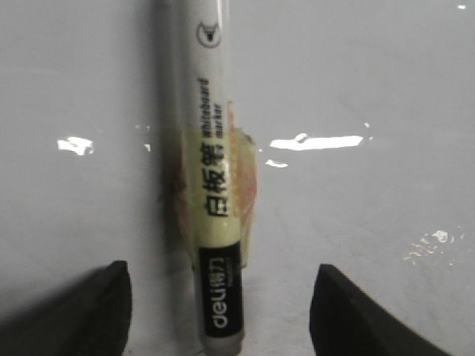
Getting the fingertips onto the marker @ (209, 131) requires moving 0.1 inches left, 1.8 inches up and 0.4 inches forward.
